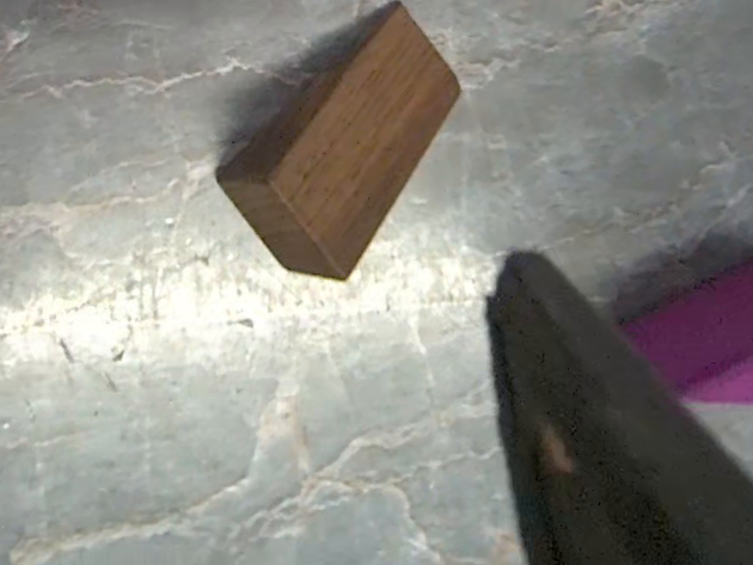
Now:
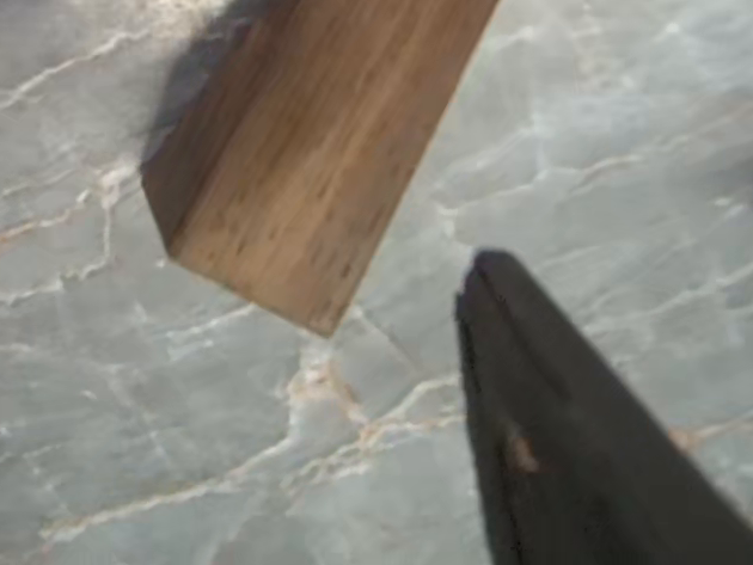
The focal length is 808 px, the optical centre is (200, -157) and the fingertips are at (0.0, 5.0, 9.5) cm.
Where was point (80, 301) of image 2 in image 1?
[139, 278]
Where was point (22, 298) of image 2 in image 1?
[98, 265]
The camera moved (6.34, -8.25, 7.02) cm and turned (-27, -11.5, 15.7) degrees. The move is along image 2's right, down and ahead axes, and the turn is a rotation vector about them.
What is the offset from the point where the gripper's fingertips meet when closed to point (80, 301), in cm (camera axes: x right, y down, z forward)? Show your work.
In image 1: (139, 278)
Lens distortion: small
Without the rotation = (139, 278) rotated by (27, 11.5, -15.7) degrees = (359, -154)
Disparity in y = -154 − 301 = -455 px
Pixels from centre = -154 − (-157) = 3 px
Depth = (focal length × move down − pixels from centre × move ahead) / disparity = (808 × (-8.25) − 3 × 7.02) / (-455) = (-6666 − 21.06) / (-455) = -6687.06 / (-455) = 14.7 cm
Right of the camera ≈ -2.2 cm
Down from the camera ≈ 7.8 cm
From the fingertips = (right, down, depth) − fingertips = (-2.2, 7.8, 14.7) − (0.0, 5.0, 9.5) = (-2.2, 2.8, 5.2) cm
Between the fingers? no
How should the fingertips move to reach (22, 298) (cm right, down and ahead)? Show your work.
In image 1: (98, 265)
Lens distortion: small
Without the rotation = (98, 265) rotated by (27, 11.5, -15.7) degrees = (320, -156)
Disparity in y = -156 − 298 = -454 px
Pixels from centre = -156 − (-157) = 1 px
Depth = (focal length × move down − pixels from centre × move ahead) / disparity = (808 × (-8.25) − 1 × 7.02) / (-454) = (-6666 − 7.02) / (-454) = -6673.02 / (-454) = 14.7 cm
Right of the camera ≈ -3.3 cm
Down from the camera ≈ 7.8 cm
From the fingertips = (right, down, depth) − fingertips = (-3.3, 7.8, 14.7) − (0.0, 5.0, 9.5) = (-3.3, 2.8, 5.2) cm
Between the fingers? no
